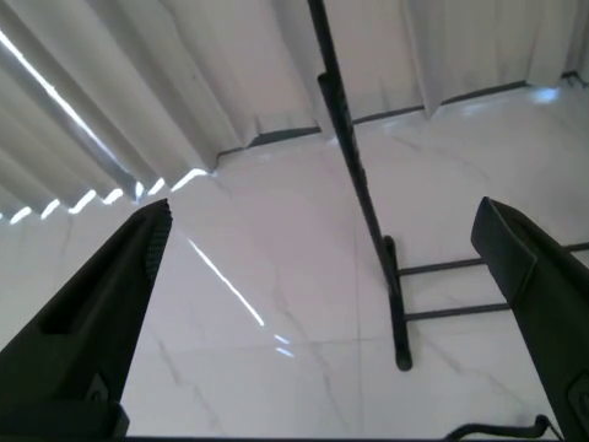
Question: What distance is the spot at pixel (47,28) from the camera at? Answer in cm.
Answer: I'd estimate 126.5 cm.

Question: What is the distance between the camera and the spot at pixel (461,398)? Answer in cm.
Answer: 96.6 cm.

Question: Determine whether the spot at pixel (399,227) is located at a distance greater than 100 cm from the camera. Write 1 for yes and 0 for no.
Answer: 1

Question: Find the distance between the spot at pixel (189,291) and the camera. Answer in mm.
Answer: Estimated at 1427 mm.

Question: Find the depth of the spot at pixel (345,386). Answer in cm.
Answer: Depth: 106.9 cm.

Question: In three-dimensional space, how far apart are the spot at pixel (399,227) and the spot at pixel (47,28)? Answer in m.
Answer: Roughly 1.305 m in a straight line.

